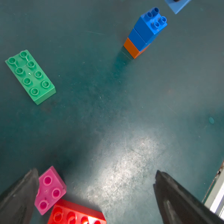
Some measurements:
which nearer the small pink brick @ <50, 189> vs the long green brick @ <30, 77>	the small pink brick
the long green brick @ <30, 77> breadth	3 cm
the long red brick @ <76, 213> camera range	14 cm
